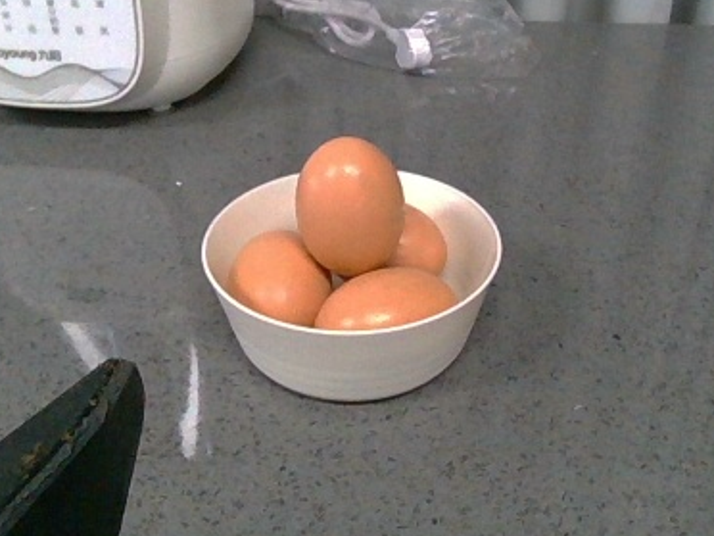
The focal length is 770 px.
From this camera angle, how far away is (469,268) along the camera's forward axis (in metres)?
0.324

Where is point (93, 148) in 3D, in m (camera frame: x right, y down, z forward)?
(-0.167, -0.076, 0.483)

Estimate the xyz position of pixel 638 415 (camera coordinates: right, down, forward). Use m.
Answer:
(0.106, 0.056, 0.290)

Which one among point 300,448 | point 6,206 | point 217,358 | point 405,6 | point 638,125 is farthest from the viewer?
point 405,6

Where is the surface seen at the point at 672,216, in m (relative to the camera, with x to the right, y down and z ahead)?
(0.172, -0.028, 0.409)

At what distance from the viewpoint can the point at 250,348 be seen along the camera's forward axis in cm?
29.5

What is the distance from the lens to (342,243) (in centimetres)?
29.1

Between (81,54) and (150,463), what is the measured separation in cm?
28.7

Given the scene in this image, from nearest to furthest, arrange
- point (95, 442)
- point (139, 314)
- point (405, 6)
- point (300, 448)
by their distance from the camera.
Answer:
point (95, 442) → point (300, 448) → point (139, 314) → point (405, 6)

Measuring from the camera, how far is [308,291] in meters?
0.299

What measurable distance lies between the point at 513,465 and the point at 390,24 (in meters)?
0.416

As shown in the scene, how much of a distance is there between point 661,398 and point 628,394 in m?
0.012

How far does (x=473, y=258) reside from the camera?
323 millimetres

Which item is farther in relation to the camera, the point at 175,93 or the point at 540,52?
the point at 540,52

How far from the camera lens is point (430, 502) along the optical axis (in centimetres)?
26.0

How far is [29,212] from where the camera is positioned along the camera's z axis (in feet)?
1.377

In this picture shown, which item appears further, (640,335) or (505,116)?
(505,116)

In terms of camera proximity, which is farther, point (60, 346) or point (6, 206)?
point (6, 206)

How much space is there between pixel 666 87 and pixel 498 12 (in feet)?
0.462

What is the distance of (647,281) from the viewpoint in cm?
36.0

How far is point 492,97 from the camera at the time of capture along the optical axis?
55.0 centimetres

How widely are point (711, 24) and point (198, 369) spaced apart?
622 mm

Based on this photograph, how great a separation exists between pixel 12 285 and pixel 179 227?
8.5 centimetres
